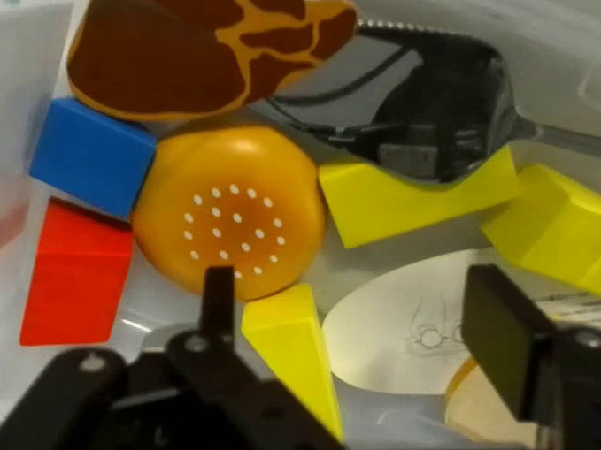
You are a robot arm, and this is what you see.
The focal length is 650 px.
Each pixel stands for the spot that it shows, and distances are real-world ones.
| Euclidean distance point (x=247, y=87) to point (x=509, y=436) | 177 millimeters |
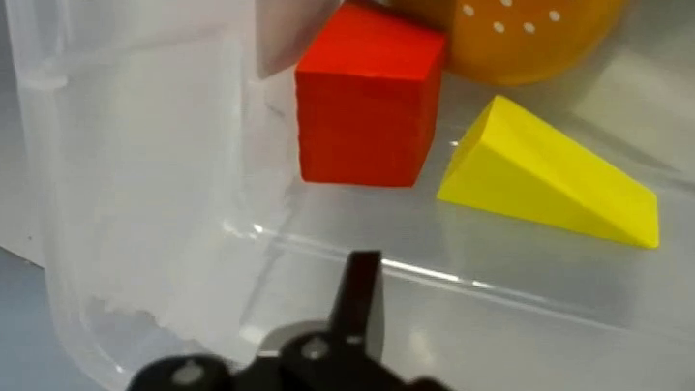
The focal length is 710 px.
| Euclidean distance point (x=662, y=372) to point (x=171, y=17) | 224 millimeters |
